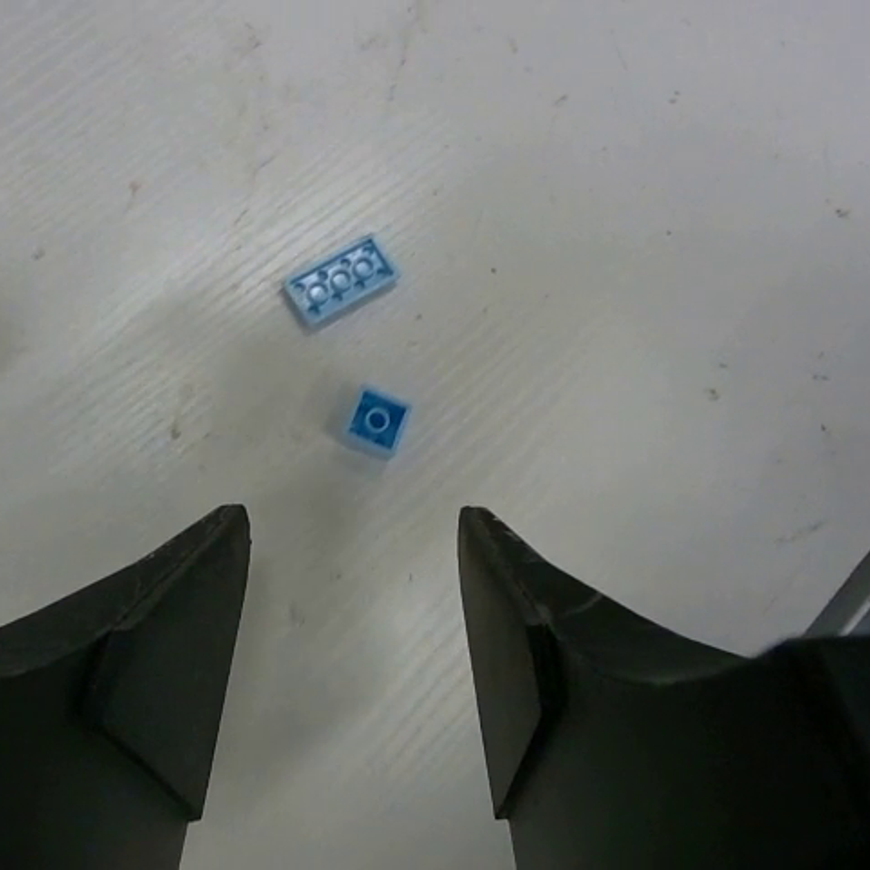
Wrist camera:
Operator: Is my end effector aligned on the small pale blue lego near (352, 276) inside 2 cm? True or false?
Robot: true
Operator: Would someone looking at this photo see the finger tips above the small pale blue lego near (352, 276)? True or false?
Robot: false
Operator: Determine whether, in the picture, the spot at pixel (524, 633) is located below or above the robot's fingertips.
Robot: below
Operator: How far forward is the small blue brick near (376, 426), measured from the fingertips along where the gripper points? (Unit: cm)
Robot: 5.1
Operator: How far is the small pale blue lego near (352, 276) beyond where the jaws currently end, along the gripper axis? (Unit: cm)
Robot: 8.8
